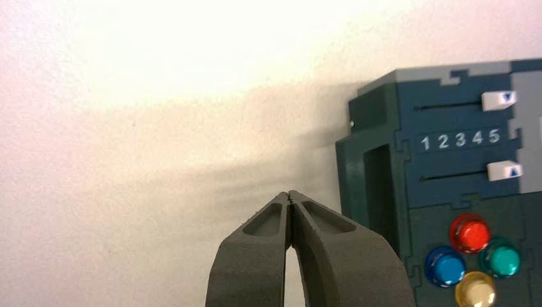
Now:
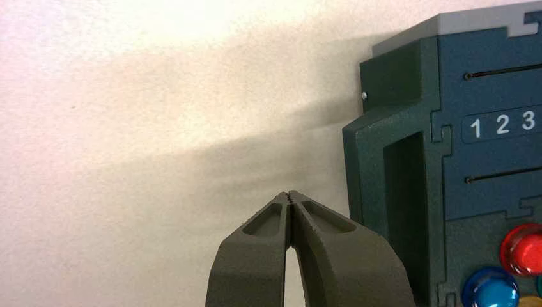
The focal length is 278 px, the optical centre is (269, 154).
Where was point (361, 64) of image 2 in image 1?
[349, 102]
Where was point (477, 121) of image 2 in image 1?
[426, 138]
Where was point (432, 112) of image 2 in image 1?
[395, 131]
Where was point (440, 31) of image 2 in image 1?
[397, 80]
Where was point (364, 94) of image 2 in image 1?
[352, 122]
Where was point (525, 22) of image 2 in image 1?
[451, 76]
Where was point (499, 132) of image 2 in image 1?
[441, 146]
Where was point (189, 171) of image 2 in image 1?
[217, 178]
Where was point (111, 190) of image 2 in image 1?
[155, 191]
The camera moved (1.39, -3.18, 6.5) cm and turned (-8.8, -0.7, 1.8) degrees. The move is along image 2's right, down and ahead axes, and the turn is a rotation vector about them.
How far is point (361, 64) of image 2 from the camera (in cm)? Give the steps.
In image 1: (349, 102)
Lens distortion: small
With the camera's turn undone = (349, 102) rotated by (8.8, 0.7, -1.8) degrees = (354, 53)
Disparity in y = 53 − 64 = -11 px
Pixels from centre = 53 − 154 = -101 px
Depth = (focal length × move down − pixels from centre × move ahead) ÷ disparity = (278 × (-3.18) − (-101) × 6.5) ÷ (-11) = (-884.04 − (-656.5)) ÷ (-11) = -227.54 ÷ (-11) = 20.7 cm
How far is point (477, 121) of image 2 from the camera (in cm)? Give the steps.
In image 1: (426, 138)
Lens distortion: small
With the camera's turn undone = (426, 138) rotated by (8.8, 0.7, -1.8) degrees = (433, 89)
Disparity in x = 433 − 477 = -44 px
Pixels from centre = 433 − 269 = 164 px
Depth = (focal length × move right − pixels from centre × move ahead) ÷ disparity = (278 × 1.39 − 164 × 6.5) ÷ (-44) = (386.42 − 1066) ÷ (-44) = -679.58 ÷ (-44) = 15.4 cm
